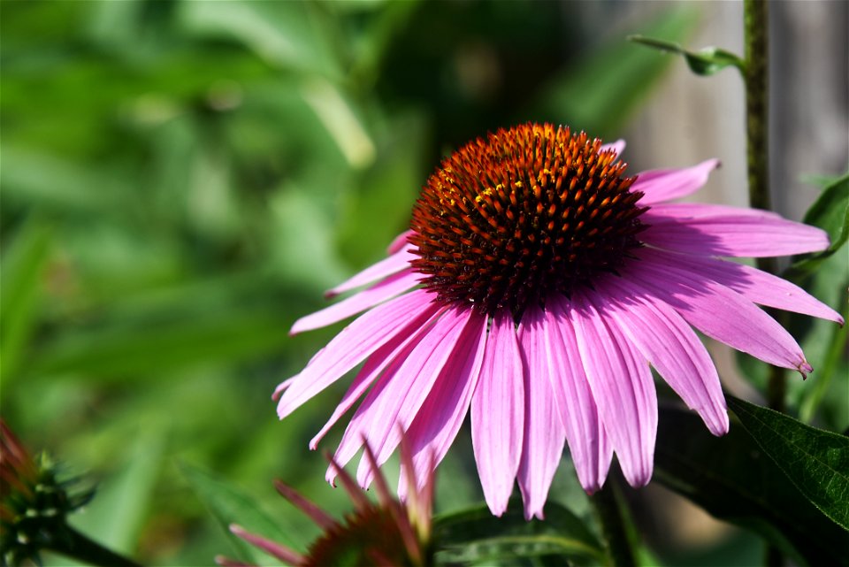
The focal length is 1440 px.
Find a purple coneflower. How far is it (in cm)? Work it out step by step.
Location: (549, 314)
Edges: (275, 394), (828, 239)
Apparent span = sqrt((828 - 275)**2 + (394 - 239)**2) = 574 px
True span ~ 8.6 cm
Depth = focal length * true span / apparent span = 1440 * 8.6 / 574 = 21.6 cm
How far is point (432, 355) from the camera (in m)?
0.211
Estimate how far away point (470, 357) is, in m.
0.213
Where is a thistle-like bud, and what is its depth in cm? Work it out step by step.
Location: (363, 524)
Edges: (216, 557), (430, 508)
Apparent span = sqrt((430 - 216)**2 + (557 - 508)**2) = 220 px
True span ~ 2.9 cm
Depth = focal length * true span / apparent span = 1440 * 2.9 / 220 = 19.0 cm
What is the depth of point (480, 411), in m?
0.201
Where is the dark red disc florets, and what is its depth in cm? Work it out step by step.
Location: (523, 218)
Edges: (417, 251), (633, 180)
Apparent span = sqrt((633 - 417)**2 + (251 - 180)**2) = 227 px
True span ~ 3.6 cm
Depth = focal length * true span / apparent span = 1440 * 3.6 / 227 = 22.8 cm
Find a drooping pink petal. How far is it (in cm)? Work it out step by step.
Location: (537, 417)
Edges: (535, 306), (540, 518)
Apparent span = sqrt((540 - 535)**2 + (518 - 306)**2) = 212 px
True span ~ 2.9 cm
Depth = focal length * true span / apparent span = 1440 * 2.9 / 212 = 19.7 cm
